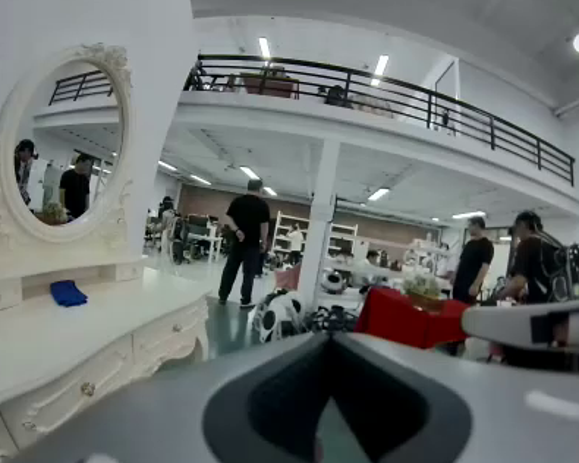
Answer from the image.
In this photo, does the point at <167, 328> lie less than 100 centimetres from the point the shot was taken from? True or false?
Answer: True
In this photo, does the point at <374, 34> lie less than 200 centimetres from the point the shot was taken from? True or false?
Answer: False
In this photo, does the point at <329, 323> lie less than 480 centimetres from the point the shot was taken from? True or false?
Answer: True
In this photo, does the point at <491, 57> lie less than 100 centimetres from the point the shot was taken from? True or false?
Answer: False
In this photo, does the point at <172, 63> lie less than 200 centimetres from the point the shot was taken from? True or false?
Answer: True
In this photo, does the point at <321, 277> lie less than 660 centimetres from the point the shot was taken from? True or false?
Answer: True
